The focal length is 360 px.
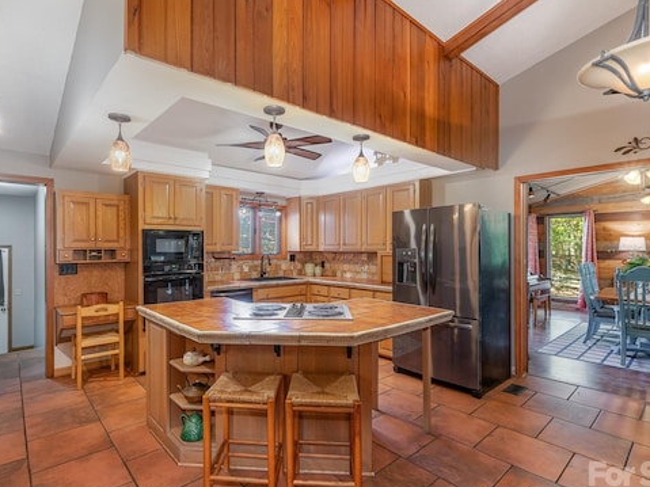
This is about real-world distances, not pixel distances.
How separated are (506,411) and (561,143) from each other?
2.57 m

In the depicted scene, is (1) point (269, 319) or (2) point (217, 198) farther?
(2) point (217, 198)

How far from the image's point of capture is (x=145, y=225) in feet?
11.9

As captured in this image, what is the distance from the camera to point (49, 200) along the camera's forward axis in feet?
11.6

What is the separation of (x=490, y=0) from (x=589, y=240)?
6.76 metres

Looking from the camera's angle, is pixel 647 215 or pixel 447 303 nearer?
pixel 447 303

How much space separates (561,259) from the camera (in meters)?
8.64

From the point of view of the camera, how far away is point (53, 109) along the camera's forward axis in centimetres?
300

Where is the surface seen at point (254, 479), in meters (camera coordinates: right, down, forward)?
(-0.41, 1.36, 2.00)

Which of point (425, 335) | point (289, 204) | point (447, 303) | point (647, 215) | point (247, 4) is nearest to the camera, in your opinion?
point (247, 4)

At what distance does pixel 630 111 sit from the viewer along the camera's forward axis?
3406 mm

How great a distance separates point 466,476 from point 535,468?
1.54ft

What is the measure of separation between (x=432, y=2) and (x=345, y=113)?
1.22 m

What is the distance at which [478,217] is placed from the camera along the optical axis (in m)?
3.39

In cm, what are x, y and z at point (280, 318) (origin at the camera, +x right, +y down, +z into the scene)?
(-29, 47, 222)

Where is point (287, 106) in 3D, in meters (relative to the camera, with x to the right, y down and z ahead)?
(-0.23, -0.78, 2.05)

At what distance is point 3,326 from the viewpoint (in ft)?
17.0

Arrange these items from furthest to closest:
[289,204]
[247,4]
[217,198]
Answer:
[289,204], [217,198], [247,4]

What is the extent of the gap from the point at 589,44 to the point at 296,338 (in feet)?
12.7

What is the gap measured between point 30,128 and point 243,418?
3.24 meters

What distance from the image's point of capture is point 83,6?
2198mm

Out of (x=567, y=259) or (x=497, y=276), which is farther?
(x=567, y=259)

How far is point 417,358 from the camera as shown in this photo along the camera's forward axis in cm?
375
